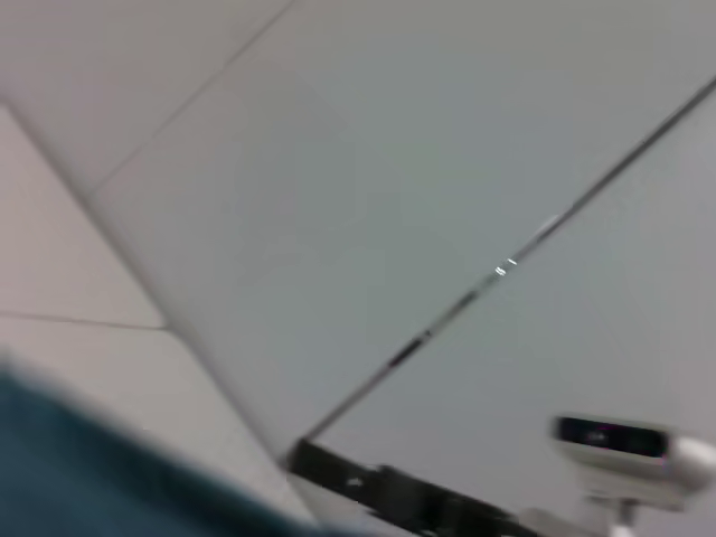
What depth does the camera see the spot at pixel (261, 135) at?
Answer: 77.5 centimeters
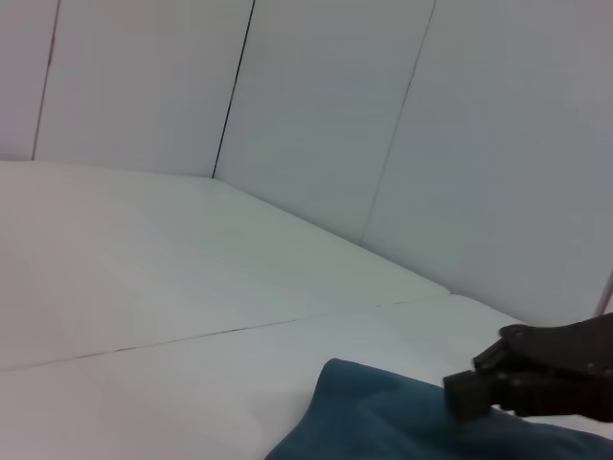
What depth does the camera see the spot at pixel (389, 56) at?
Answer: 96.9 centimeters
